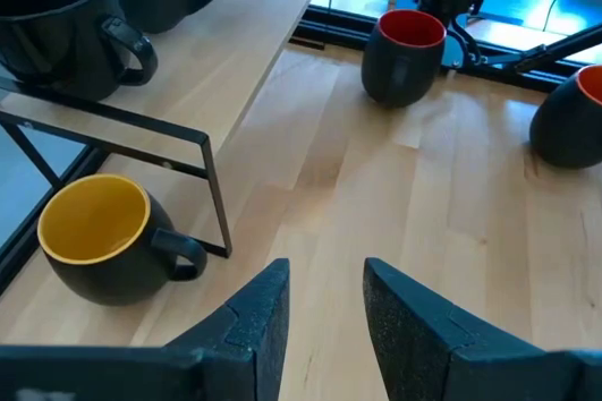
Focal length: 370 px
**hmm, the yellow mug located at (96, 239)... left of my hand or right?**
Left

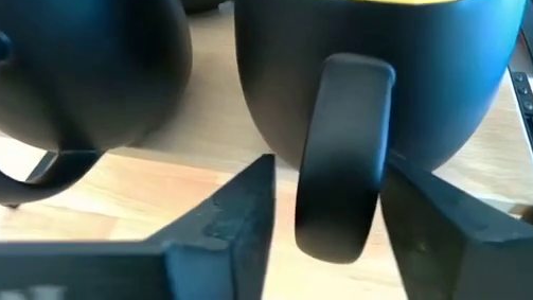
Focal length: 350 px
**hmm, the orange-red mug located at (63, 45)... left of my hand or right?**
Left

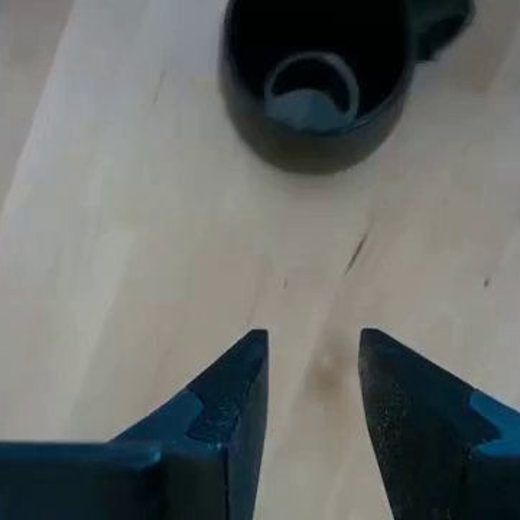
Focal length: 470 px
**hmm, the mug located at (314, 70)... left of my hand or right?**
Right

